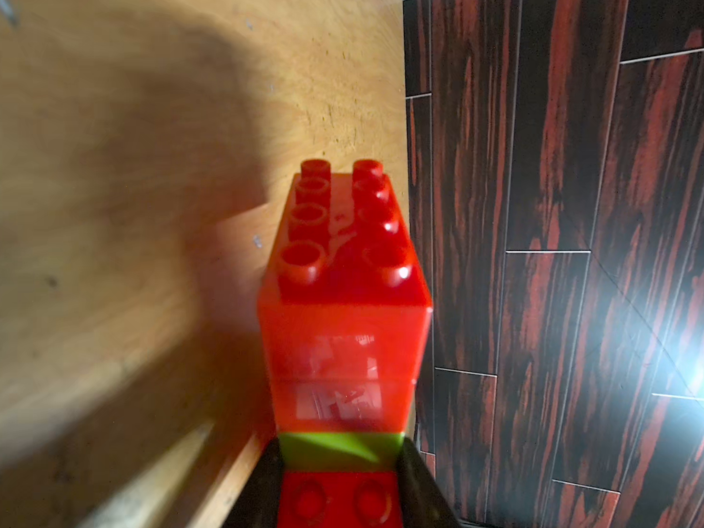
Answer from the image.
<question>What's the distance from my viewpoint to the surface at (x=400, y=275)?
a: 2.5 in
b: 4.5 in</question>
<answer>a</answer>
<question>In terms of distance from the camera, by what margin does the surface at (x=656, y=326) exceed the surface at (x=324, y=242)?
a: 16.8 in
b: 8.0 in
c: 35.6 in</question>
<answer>a</answer>
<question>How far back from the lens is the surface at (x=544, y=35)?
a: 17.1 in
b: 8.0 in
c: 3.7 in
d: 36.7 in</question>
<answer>a</answer>
